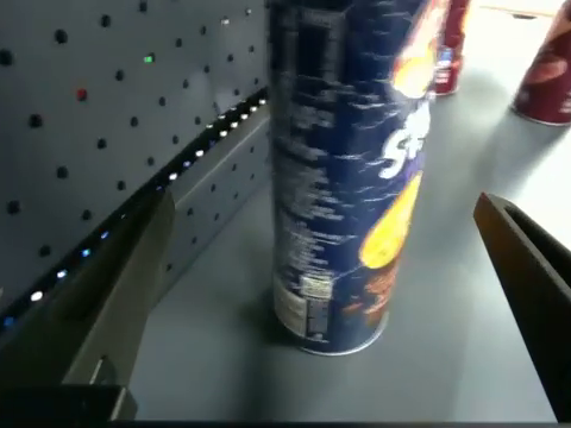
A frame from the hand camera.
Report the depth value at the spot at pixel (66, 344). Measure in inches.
2.8
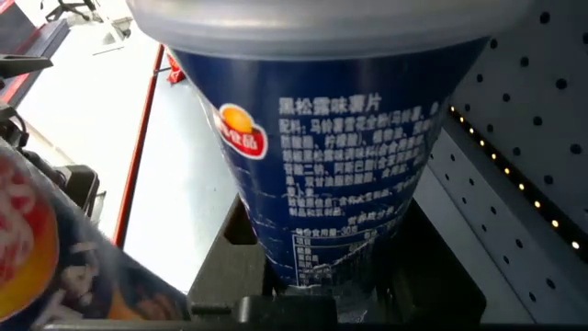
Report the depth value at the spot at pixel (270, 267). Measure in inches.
3.3
